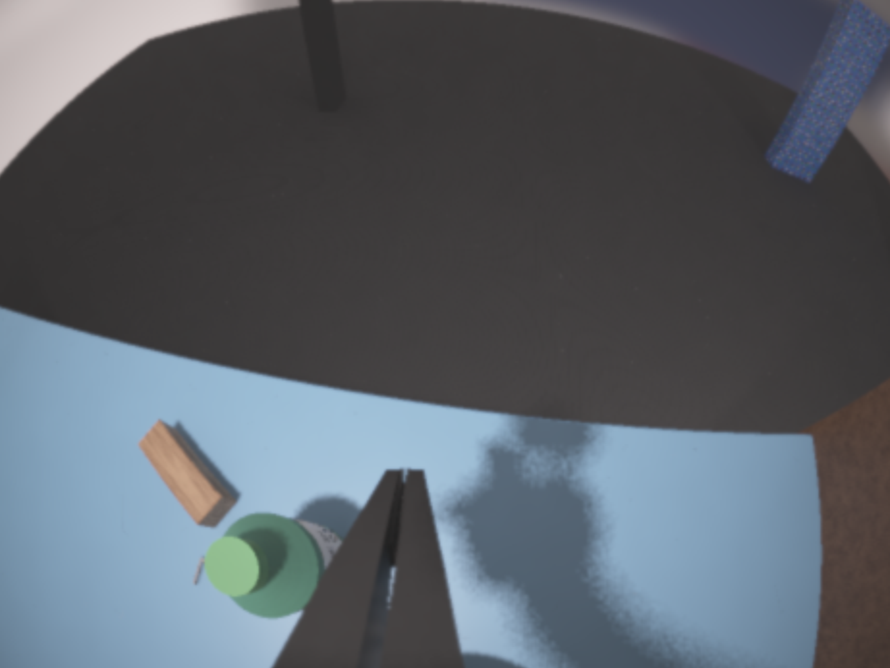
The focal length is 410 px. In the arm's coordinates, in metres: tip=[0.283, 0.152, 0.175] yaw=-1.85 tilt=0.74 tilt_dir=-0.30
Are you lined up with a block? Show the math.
Block: at (186, 475)
Where the gripper would land, going straight down: (425, 522)
Error right in the picture: about -0.198 m
Error up in the picture: about 0.018 m
Picture right, in the arm's axes = (cos(yaw), sin(yaw)) = (cos(-1.85), sin(-1.85)) = (-0.276, -0.961)
Picture up, in the arm's axes = (-sin(yaw), cos(yaw)) = (0.961, -0.276)
Move = error right * picture right + error up * picture up = -0.198 * (-0.276, -0.961) + 0.018 * (0.961, -0.276) = (0.072, 0.185) m
New position = tip + move = (0.283, 0.152) + (0.072, 0.185) = (0.355, 0.337) m
Length of the move = sqrt(0.072^2 + 0.185^2) = 0.199 m
Lined up (within 0.02 m)? 0.199 >= 0.02, so no
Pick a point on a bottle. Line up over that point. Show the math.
Bottle: at (277, 562)
Where the gripper would land, going straight down: (425, 522)
Error right in the picture: about -0.073 m
Error up in the picture: about -0.033 m
Picture right, in the arm's axes = (cos(yaw), sin(yaw)) = (cos(-1.85), sin(-1.85)) = (-0.276, -0.961)
Picture up, in the arm's axes = (-sin(yaw), cos(yaw)) = (0.961, -0.276)
Move = error right * picture right + error up * picture up = -0.073 * (-0.276, -0.961) + (-0.033) * (0.961, -0.276) = (-0.012, 0.079) m
New position = tip + move = (0.283, 0.152) + (-0.012, 0.079) = (0.271, 0.231) m
Length of the move = sqrt((-0.012)^2 + 0.079^2) = 0.080 m
Already lined up (within 0.02 m)? 0.080 >= 0.02, so no
